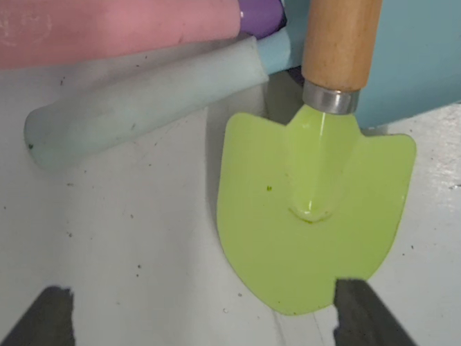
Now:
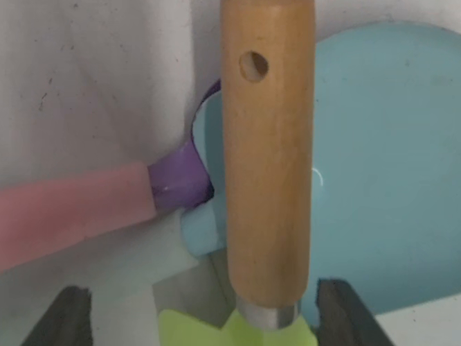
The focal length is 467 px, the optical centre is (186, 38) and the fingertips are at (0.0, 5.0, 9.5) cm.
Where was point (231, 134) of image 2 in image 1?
out of view
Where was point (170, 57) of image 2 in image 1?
out of view
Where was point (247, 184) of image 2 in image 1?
out of view
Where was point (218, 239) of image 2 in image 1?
[291, 55]
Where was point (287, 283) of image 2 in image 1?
[357, 67]
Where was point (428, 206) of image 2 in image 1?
out of view
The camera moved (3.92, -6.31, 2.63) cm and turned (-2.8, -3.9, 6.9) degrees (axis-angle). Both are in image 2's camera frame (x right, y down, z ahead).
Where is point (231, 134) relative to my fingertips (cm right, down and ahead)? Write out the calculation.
Match in image 1: out of view, so can't triangulate
Depth by eye ≈ 11.2 cm
Right of the camera = (x - centre x) * depth / focal length = (231 - 186) * 11.2 / 467 = 1.1 cm
Down from the camera = (y - centre y) * depth / focal length = (134 - 38) * 11.2 / 467 = 2.3 cm
Offset = (right, down, depth) - fingertips = (1.1, 2.3, 11.2) - (0.0, 5.0, 9.5) = (1.1, -2.7, 1.7) cm
Would the fingertips close on that exact spot? no
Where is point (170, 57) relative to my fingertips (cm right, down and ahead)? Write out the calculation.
Match in image 1: out of view, so can't triangulate
Depth by eye ≈ 15.3 cm
Right of the camera = (x - centre x) * depth / focal length = (170 - 186) * 15.3 / 467 = -0.5 cm
Down from the camera = (y - centre y) * depth / focal length = (57 - 38) * 15.3 / 467 = 0.6 cm
Offset = (right, down, depth) - fingertips = (-0.5, 0.6, 15.3) - (0.0, 5.0, 9.5) = (-0.5, -4.4, 5.8) cm
Would the fingertips close on that exact spot? no
